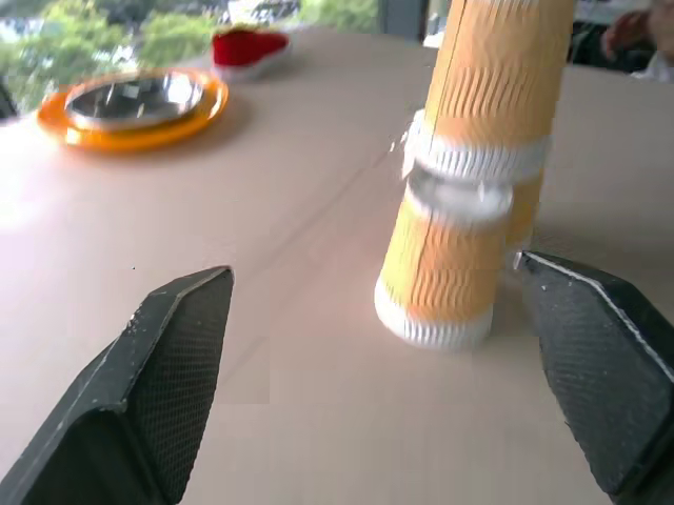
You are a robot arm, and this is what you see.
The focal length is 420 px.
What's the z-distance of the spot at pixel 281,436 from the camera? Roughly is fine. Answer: 0.20 m
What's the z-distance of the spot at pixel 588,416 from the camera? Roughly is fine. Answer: 0.07 m
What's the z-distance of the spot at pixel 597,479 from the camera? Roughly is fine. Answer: 0.07 m
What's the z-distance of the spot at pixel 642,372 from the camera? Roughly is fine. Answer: 0.06 m
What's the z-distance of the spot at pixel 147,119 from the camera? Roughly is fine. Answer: 0.42 m
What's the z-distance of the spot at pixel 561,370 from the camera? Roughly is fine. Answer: 0.08 m
